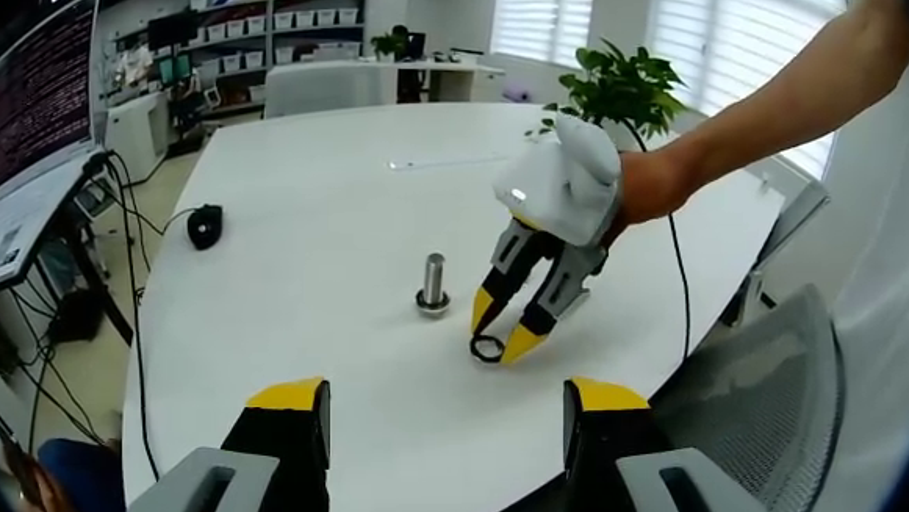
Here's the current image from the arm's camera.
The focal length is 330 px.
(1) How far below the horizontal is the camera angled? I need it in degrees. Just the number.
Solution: 37
